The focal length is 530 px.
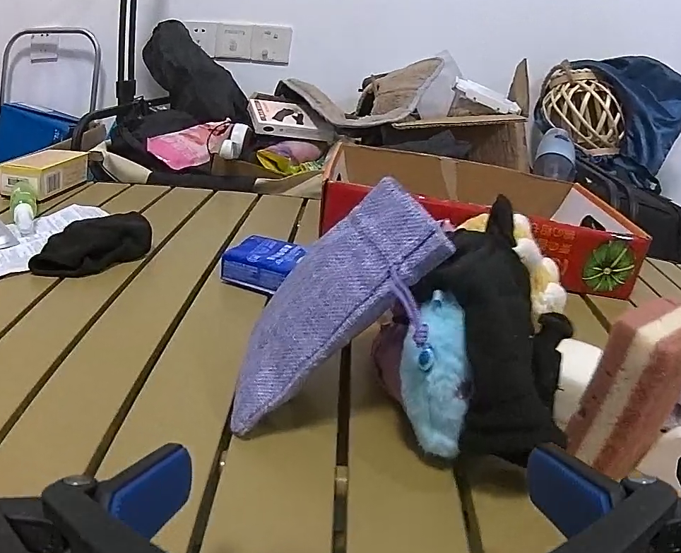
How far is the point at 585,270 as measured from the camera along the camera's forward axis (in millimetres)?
488

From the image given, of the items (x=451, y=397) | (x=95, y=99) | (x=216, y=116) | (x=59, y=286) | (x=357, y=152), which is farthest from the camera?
(x=95, y=99)

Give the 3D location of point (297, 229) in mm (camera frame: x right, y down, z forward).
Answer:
(-47, -52, 575)

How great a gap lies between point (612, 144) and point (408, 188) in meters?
0.61

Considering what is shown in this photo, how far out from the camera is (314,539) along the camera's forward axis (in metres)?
0.20

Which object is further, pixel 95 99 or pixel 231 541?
pixel 95 99

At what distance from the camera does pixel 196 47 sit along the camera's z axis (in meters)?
1.07

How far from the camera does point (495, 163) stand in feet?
2.73

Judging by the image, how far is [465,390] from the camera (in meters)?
0.23

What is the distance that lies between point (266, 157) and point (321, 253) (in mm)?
567

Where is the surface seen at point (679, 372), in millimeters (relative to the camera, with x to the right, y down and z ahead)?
(165, 44, 216)

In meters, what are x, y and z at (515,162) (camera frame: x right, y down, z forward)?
(0.286, -0.192, 0.825)

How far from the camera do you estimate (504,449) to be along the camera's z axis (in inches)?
8.58

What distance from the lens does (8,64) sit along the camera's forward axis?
44.27 inches

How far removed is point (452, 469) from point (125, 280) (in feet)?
0.98

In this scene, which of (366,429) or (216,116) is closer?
(366,429)

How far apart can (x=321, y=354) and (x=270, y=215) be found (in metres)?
0.38

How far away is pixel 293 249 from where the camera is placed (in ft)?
1.42

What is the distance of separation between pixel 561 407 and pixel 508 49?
1.07 m

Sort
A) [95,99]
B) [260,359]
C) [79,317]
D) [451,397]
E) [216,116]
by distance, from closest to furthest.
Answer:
[451,397], [260,359], [79,317], [216,116], [95,99]

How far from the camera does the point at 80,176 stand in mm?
654

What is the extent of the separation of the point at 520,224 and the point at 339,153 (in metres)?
0.33

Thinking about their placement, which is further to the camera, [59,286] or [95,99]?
[95,99]
